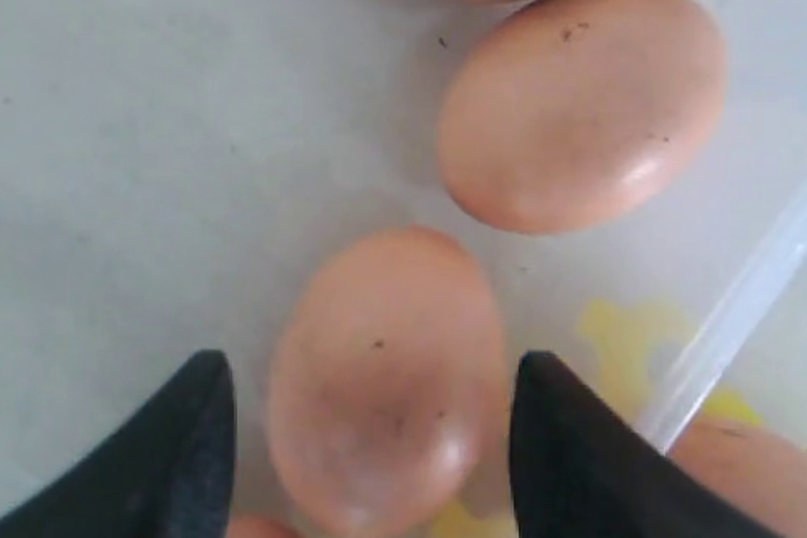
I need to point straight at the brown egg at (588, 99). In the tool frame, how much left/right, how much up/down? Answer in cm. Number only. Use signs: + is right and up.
3.4, 4.0
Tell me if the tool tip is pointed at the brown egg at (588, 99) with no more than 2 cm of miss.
No.
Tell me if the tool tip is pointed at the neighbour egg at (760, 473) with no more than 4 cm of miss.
No.
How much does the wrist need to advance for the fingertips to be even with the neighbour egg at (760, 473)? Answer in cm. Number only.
0.6
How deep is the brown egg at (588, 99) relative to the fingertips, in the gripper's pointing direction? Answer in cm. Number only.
2.6
